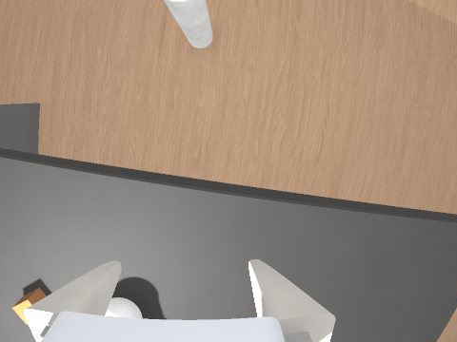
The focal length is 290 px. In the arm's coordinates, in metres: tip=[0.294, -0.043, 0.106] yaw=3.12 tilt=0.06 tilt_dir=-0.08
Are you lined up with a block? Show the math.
Block: at (28, 302)
Where the gripper would land: (202, 194)
Offset right in the image ~ -0.198 m
Offset up in the image ~ -0.119 m
Image right, in the arm's axes = (cos(yaw), sin(yaw)) = (cos(3.12), sin(3.12)) = (-1.000, 0.022)
Image up, in the arm's axes = (-sin(yaw), cos(yaw)) = (-0.022, -1.000)
Move = offset right * image right + offset up * image up = -0.198 * (-1.000, 0.022) + (-0.119) * (-0.022, -1.000) = (0.201, 0.115) m
Target = tip + move = (0.294, -0.043) + (0.201, 0.115) = (0.495, 0.072) m
Distance to move = sqrt(0.201**2 + 0.115**2) = 0.232 m
Lined up (within 0.02 m)? 0.232 >= 0.02, so no
